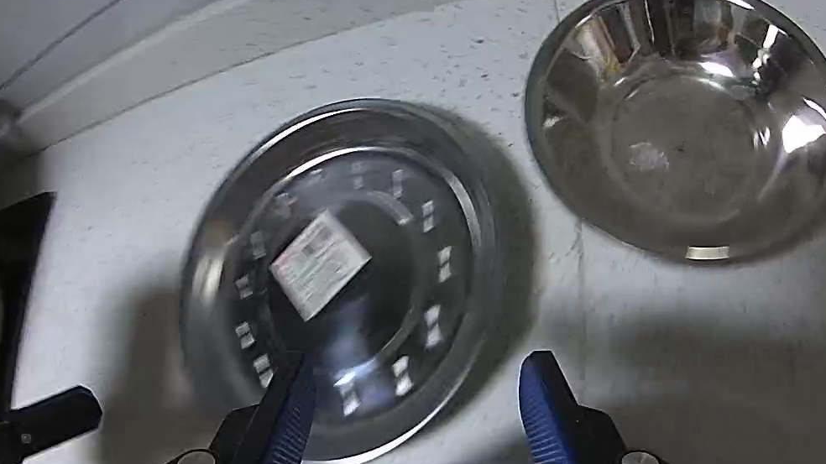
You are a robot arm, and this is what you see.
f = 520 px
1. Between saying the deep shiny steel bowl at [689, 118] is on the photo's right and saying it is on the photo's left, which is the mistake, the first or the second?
the second
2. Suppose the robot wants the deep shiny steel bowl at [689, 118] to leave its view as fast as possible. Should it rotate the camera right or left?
left
